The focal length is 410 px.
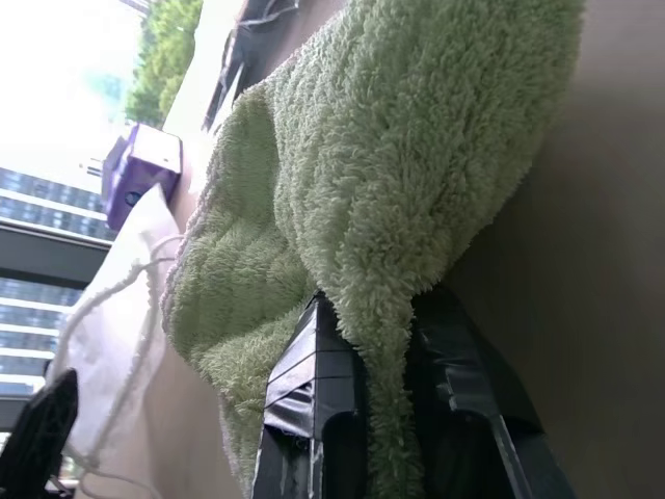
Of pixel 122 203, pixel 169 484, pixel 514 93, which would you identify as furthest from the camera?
pixel 122 203

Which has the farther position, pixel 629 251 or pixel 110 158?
pixel 110 158

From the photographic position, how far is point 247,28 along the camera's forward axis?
28.0 cm

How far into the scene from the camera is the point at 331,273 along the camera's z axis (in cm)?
6.6

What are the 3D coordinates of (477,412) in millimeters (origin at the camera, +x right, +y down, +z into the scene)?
(20, 22, 54)

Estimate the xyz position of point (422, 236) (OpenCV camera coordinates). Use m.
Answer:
(0.015, -0.002, 0.064)

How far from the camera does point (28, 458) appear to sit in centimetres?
24.7

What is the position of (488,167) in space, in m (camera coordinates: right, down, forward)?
(0.025, -0.012, 0.062)

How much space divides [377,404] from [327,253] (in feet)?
0.08

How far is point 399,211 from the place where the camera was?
6.2 cm

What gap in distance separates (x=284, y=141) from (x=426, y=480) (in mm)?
75

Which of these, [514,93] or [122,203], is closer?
[514,93]

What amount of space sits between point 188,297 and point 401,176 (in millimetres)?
86

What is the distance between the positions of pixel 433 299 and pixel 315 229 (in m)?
0.02

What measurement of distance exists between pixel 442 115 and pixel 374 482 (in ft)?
0.18

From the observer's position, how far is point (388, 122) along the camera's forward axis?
6.3 centimetres

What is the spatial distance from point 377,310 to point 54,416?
0.934ft

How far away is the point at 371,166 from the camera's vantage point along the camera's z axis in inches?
2.50

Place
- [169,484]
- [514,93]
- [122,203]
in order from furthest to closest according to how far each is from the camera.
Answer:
1. [122,203]
2. [169,484]
3. [514,93]

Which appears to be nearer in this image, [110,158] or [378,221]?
[378,221]

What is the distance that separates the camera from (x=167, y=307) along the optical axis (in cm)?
13.1

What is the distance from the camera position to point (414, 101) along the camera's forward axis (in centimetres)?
6.2

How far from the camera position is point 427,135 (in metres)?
0.06
